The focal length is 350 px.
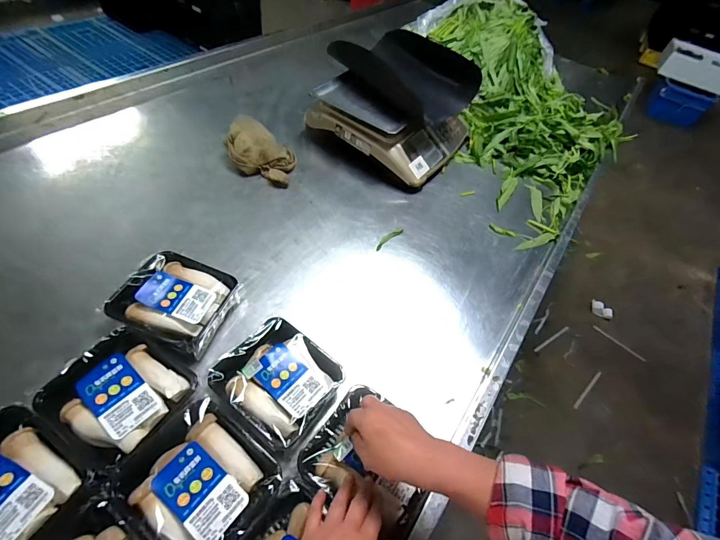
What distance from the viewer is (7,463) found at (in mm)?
390

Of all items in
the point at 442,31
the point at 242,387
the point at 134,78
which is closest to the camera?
the point at 242,387

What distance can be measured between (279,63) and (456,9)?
0.627 meters

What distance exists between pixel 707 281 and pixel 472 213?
6.169 feet

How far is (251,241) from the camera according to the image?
2.272 feet

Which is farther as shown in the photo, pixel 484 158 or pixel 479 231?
pixel 484 158

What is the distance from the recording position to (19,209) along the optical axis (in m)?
0.643

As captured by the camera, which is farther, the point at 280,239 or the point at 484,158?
the point at 484,158

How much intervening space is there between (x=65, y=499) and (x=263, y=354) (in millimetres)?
253

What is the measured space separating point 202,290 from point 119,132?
54.1 cm

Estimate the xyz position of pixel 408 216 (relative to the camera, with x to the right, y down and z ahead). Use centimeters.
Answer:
(10.7, -11.8, 79.0)

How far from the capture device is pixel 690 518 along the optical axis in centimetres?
122.6

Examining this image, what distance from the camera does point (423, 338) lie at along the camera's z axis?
63.4cm

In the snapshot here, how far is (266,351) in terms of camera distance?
0.510 metres

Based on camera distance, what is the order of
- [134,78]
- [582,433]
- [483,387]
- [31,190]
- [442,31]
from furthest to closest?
1. [582,433]
2. [442,31]
3. [134,78]
4. [31,190]
5. [483,387]

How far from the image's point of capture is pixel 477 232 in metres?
0.793

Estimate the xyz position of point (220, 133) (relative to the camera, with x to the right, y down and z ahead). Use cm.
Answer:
(-33.5, -32.8, 84.9)

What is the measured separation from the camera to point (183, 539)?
37.7cm

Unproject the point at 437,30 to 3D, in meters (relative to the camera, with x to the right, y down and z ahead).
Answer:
(0.255, -0.793, 1.173)

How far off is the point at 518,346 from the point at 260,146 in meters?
0.656

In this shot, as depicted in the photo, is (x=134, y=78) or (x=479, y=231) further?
(x=134, y=78)

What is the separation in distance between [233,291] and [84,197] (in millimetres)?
389

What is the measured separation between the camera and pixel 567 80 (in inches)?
55.60
